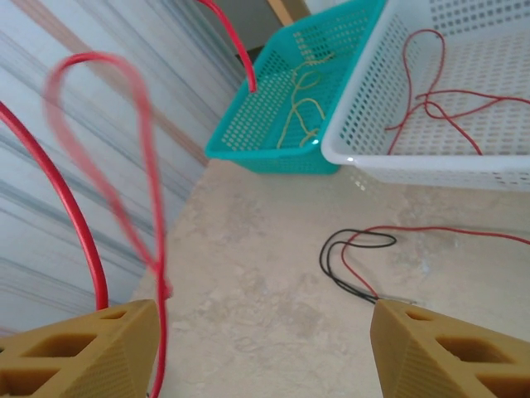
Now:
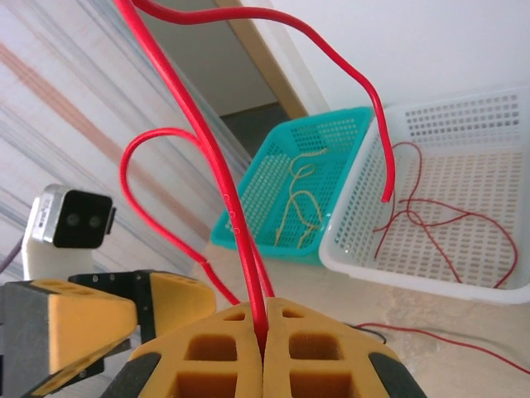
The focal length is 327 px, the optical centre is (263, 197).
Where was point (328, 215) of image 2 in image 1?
[333, 111]
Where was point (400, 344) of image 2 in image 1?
[412, 244]
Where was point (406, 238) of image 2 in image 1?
[422, 134]
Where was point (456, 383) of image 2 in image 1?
[476, 277]
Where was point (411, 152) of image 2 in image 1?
[432, 42]
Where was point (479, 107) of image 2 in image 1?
out of view
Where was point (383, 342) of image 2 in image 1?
[392, 243]
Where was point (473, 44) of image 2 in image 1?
out of view
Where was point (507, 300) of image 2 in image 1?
out of view
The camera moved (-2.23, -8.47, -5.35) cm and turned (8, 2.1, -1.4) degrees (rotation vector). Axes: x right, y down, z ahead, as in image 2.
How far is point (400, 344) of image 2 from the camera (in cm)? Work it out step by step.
In image 1: (412, 244)
Lens distortion: small
Corrected for the turn = (412, 244) rotated by (-8, -2.1, 1.4) degrees = (400, 294)
Disparity in y = 294 − 344 = -50 px
Pixels from centre = 294 − 197 = 97 px
Depth = (focal length × move down − pixels from centre × move ahead) ÷ disparity = (327 × (-8.47) − 97 × (-5.35)) ÷ (-50) = (-2769.69 − (-518.95)) ÷ (-50) = -2250.74 ÷ (-50) = 45.0 cm
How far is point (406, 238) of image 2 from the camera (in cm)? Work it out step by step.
In image 1: (422, 134)
Lens distortion: small
Corrected for the turn = (422, 134) rotated by (-8, -2.1, 1.4) degrees = (406, 185)
Disparity in y = 185 − 238 = -53 px
Pixels from centre = 185 − 197 = -12 px
Depth = (focal length × move down − pixels from centre × move ahead) ÷ disparity = (327 × (-8.47) − (-12) × (-5.35)) ÷ (-53) = (-2769.69 − 64.2) ÷ (-53) = -2833.89 ÷ (-53) = 53.5 cm
